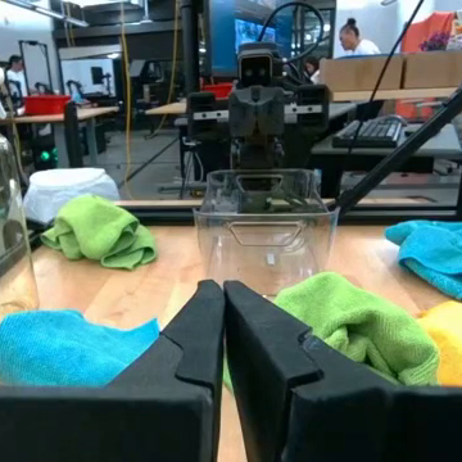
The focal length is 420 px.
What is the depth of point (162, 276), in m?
0.578
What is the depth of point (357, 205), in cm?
77.6
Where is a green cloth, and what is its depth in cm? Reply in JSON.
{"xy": [365, 326], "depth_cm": 29.1}
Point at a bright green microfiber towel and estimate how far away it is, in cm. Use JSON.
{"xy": [96, 232], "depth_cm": 62.6}
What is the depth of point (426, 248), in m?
0.525
